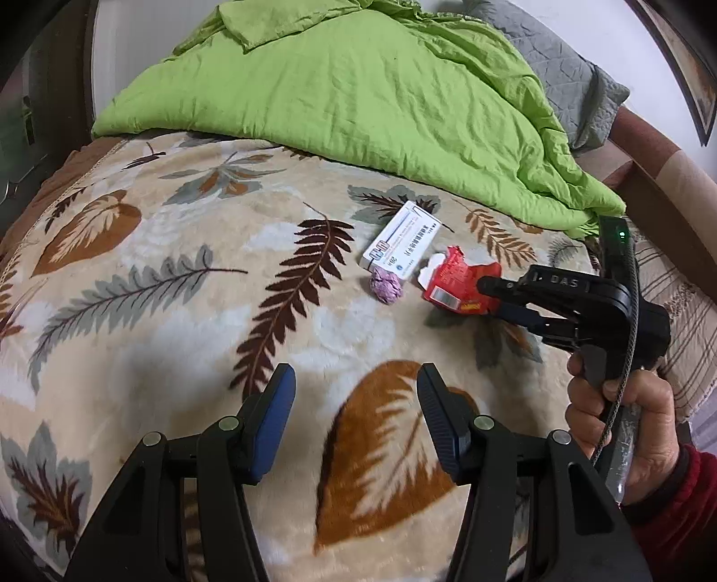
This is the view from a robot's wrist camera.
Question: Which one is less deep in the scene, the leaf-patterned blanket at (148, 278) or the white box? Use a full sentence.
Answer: Looking at the leaf-patterned blanket and the white box, the camera sits closer to the leaf-patterned blanket.

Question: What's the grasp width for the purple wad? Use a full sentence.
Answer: The width of the purple wad is 3.2 centimeters.

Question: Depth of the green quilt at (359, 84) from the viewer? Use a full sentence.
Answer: From where the picture was taken, the green quilt is about 37.4 centimeters away.

